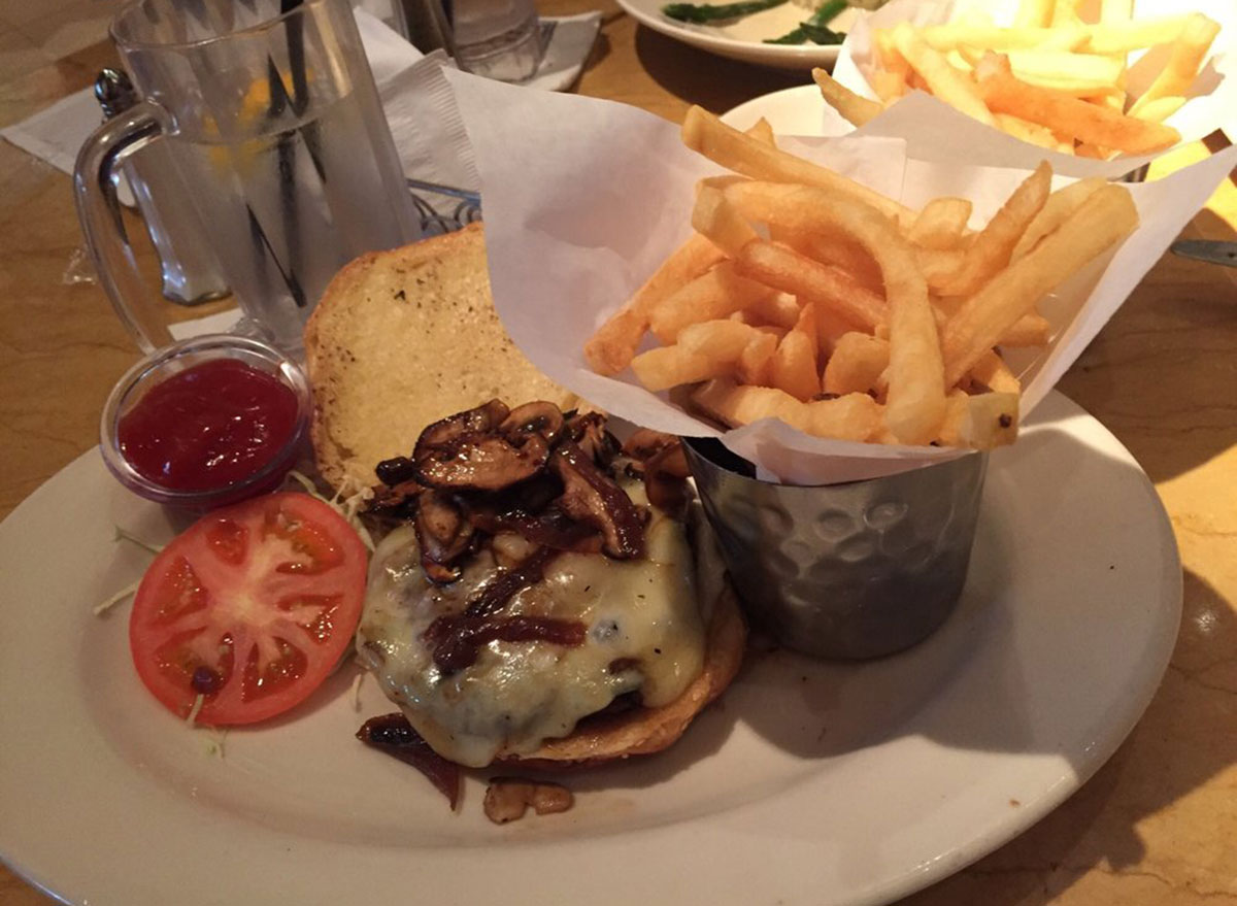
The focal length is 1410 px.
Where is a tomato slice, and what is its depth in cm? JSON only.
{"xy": [249, 609], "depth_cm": 45.4}
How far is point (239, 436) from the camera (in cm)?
51.0
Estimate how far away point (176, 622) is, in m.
0.455
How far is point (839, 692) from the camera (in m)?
0.418
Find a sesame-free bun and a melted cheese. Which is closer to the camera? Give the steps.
Sesame-free bun: at (408, 353), depth ≈ 53.7 cm
Melted cheese: at (533, 671), depth ≈ 40.1 cm
Depths: 40.1 < 53.7
Answer: melted cheese
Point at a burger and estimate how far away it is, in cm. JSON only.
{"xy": [509, 532], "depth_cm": 42.6}
